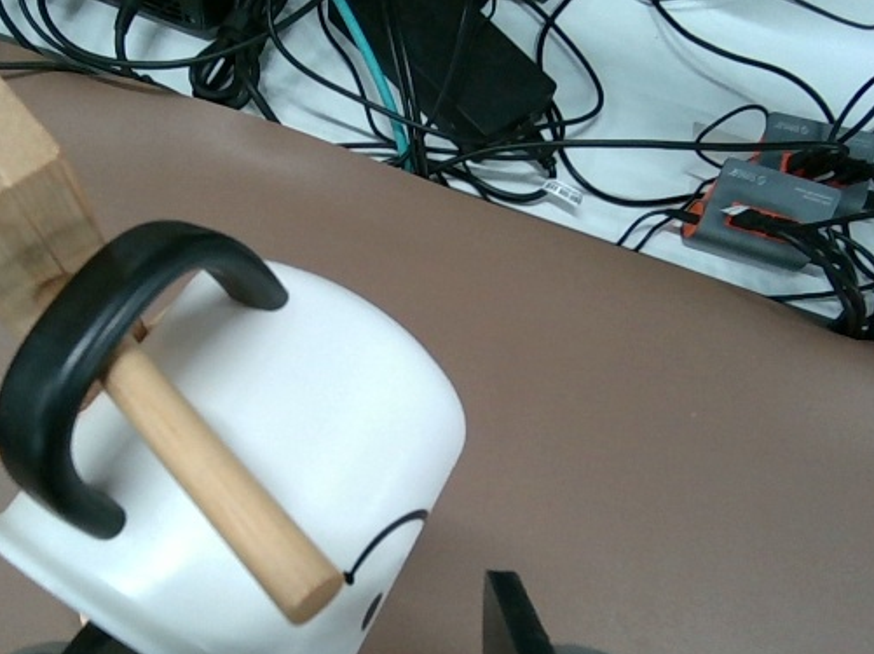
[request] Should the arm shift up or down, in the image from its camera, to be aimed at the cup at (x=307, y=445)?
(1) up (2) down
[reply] (1)
